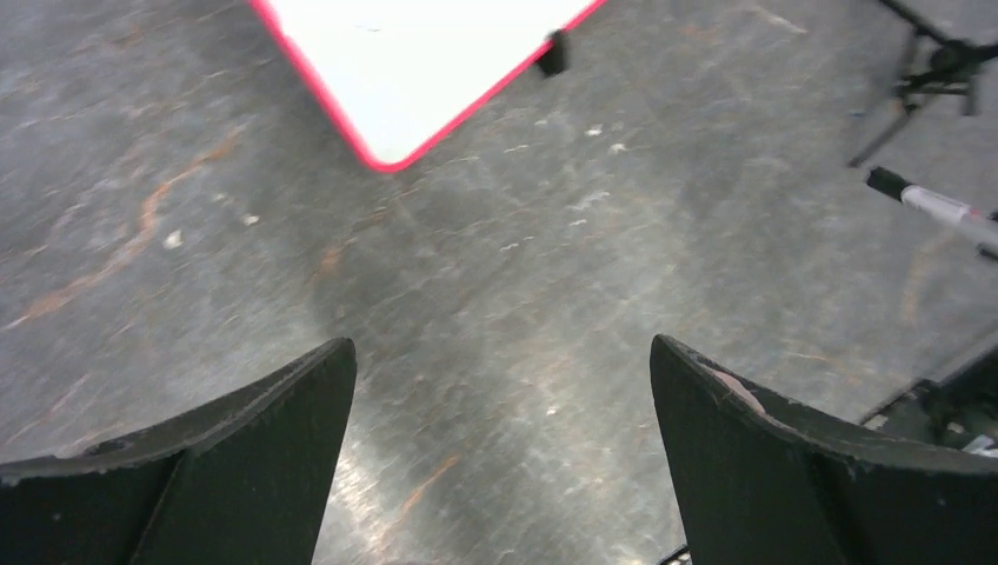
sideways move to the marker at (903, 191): right 21 cm
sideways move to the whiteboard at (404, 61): left 6 cm
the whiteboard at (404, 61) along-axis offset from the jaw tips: 22 cm
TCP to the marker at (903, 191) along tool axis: 13 cm
